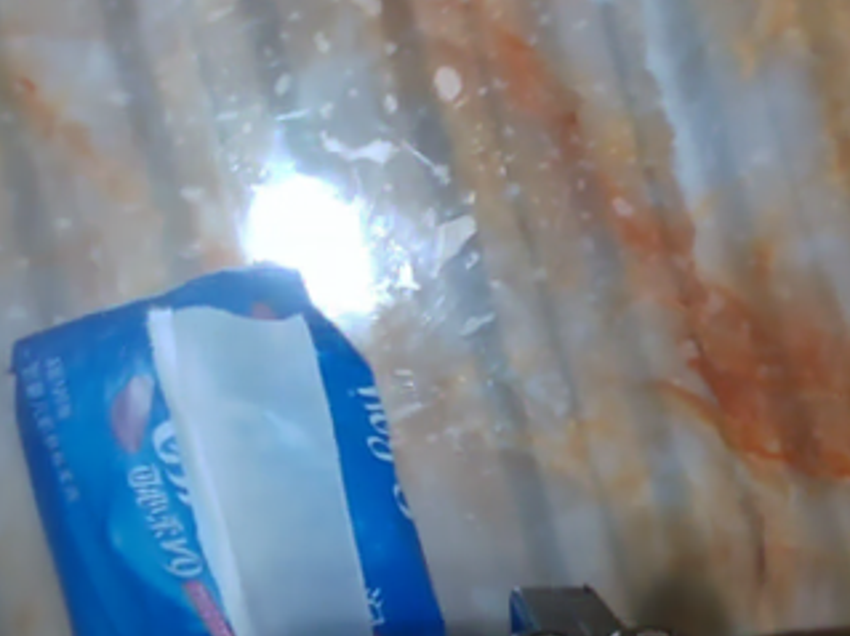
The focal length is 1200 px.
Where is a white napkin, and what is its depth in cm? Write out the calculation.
Location: (265, 493)
Opposite edges: (195, 504), (340, 468)
Size in the image = sqrt((340 - 195)^2 + (504 - 468)^2) = 149 px
Physical size: about 4.2 cm
Distance = focal length * physical size / size in the image = 1200 * 4.2 / 149 = 33.8 cm
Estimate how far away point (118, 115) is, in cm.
40.3
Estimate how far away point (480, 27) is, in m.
0.408
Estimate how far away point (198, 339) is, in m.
0.342
